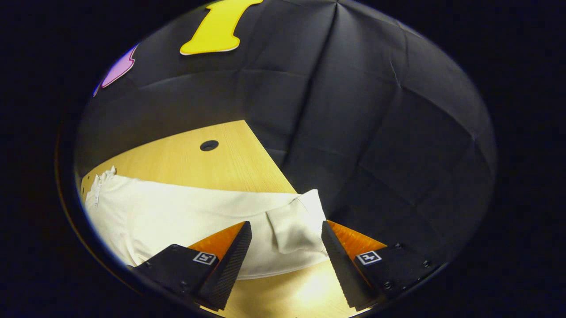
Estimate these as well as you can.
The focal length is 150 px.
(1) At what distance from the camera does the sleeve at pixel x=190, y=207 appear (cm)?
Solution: 19.2
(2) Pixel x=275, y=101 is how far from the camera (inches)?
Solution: 16.8
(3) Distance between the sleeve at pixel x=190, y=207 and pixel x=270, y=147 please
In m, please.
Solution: 0.394
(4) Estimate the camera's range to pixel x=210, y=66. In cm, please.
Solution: 25.9
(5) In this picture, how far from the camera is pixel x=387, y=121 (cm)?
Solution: 34.4
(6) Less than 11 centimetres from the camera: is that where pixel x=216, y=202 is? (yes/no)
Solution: no
